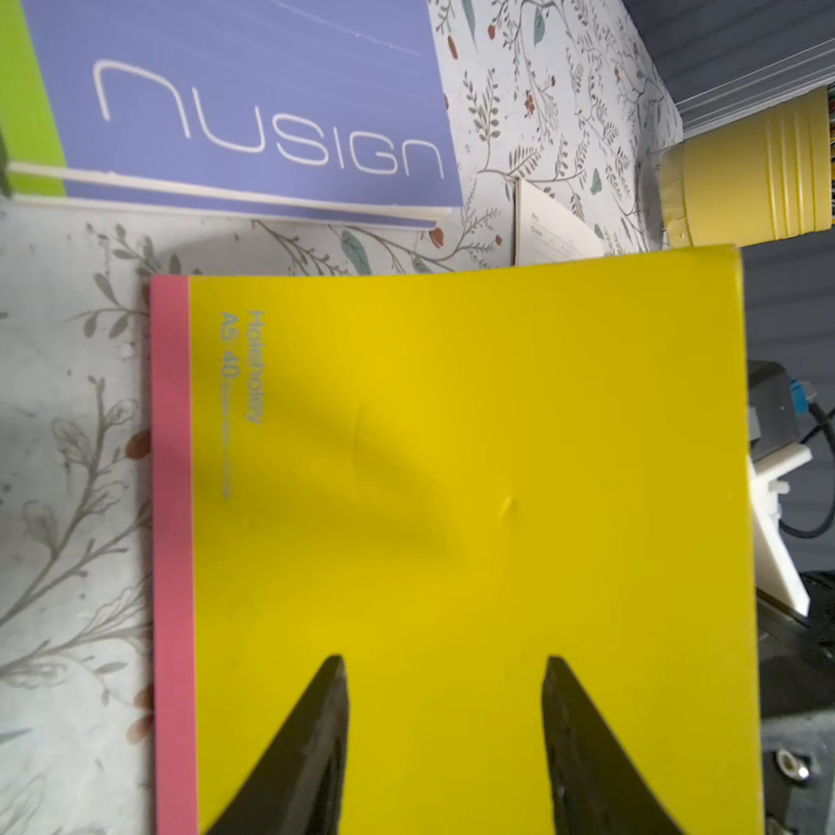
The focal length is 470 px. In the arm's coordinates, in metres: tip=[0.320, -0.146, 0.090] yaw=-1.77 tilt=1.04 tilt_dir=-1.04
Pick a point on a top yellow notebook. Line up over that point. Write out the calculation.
Top yellow notebook: pixel (455, 584)
Going straight down, the gripper lands at: (374, 660)
Error right in the picture ≈ 0.012 m
Error up in the picture ≈ 0.016 m
Picture right, in the arm's axes = (cos(yaw), sin(yaw)) = (cos(-1.77), sin(-1.77)) = (-0.198, -0.980)
Picture up, in the arm's axes = (-sin(yaw), cos(yaw)) = (0.980, -0.198)
Move = error right · picture right + error up · picture up = 0.012 · (-0.198, -0.980) + 0.016 · (0.980, -0.198) = (0.013, -0.015) m
Goal = tip + move = (0.320, -0.146) + (0.013, -0.015) = (0.333, -0.161) m
Length of the move = √(0.013² + (-0.015)²) = 0.01985 m
Lined up already (within 0.02 m)? 0.01985 < 0.02, so yes
